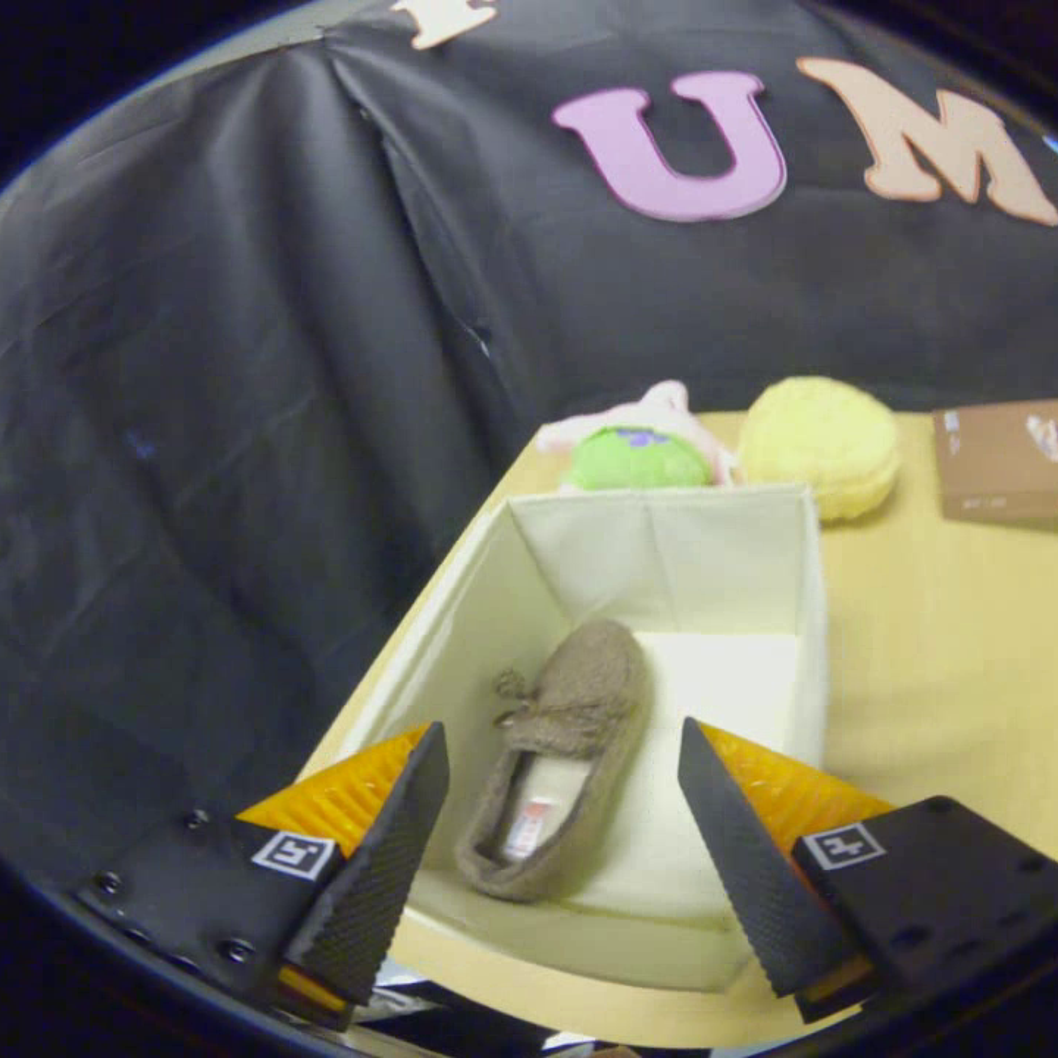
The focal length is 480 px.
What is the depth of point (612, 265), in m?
0.608
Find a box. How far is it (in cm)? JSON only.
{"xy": [686, 563], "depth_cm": 30.1}
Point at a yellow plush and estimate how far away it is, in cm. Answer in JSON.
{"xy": [817, 428], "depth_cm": 37.3}
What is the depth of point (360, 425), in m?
0.614
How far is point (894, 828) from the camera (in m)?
0.063
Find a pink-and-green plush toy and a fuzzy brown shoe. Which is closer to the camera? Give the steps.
Pink-and-green plush toy: pixel (641, 445), depth: about 42.3 cm
Fuzzy brown shoe: pixel (576, 725), depth: about 26.3 cm
Compare the depths: 26.3 < 42.3
Closer to the camera: fuzzy brown shoe
